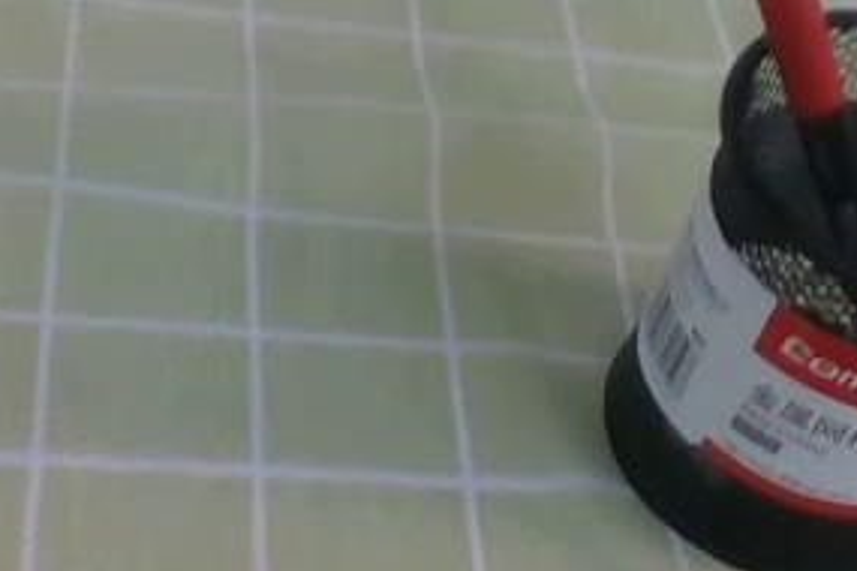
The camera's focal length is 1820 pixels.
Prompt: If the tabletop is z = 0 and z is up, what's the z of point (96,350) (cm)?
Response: 0.0

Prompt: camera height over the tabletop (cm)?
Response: 32.3

